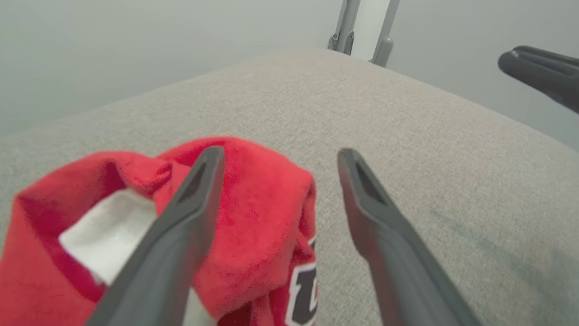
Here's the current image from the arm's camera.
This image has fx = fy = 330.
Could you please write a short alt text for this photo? Gripper fingers reach over a crumpled red cloth on a speckled grey surface.
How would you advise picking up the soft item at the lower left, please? Gently pinch a raised fold.
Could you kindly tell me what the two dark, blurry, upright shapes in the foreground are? The gripper's fingers
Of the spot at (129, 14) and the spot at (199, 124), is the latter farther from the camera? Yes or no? no
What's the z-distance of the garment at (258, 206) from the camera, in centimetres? Roughly 11.8 centimeters from the viewpoint.
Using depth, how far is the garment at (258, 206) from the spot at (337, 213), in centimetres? Roughly 13.4 centimeters in a straight line.
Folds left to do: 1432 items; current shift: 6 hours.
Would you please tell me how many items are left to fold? 1432 items
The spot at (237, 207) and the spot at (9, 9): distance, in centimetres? The distance is about 53.5 centimeters.
